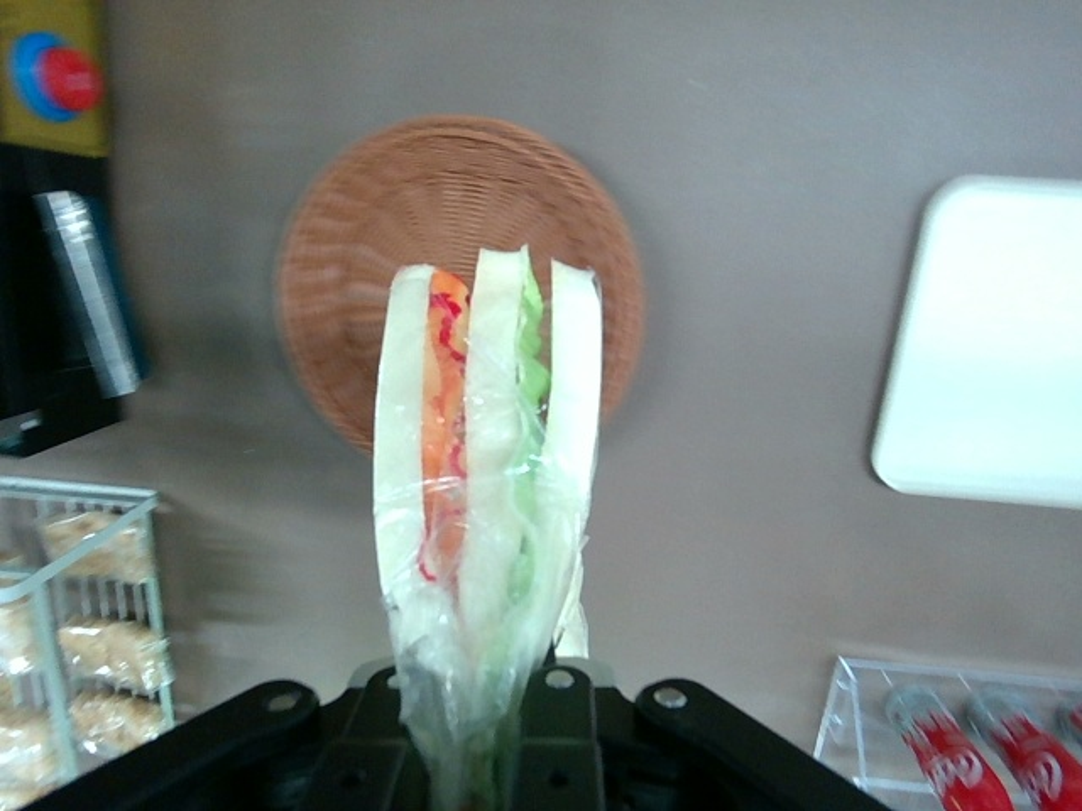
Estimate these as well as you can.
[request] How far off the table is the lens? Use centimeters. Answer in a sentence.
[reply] It's 57.2 cm up.
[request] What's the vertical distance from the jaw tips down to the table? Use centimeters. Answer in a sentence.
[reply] The drop is 43.3 cm.
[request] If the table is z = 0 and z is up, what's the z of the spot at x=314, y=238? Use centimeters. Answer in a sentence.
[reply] Its height is 3.9 cm.
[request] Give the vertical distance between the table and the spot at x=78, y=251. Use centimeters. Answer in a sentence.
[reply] It's 10.2 cm up.
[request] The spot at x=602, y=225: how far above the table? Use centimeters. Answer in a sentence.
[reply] It's 4.7 cm up.
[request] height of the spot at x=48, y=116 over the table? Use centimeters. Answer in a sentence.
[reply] It's 7.3 cm up.
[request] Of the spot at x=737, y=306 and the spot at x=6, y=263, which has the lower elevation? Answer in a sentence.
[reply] It's the spot at x=737, y=306.
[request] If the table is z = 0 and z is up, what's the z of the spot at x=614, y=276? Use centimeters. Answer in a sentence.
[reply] It's 4.6 cm up.
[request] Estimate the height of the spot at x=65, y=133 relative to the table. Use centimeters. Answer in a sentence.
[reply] Its height is 5.8 cm.
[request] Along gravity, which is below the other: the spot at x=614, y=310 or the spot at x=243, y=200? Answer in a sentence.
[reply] The spot at x=243, y=200 is lower.
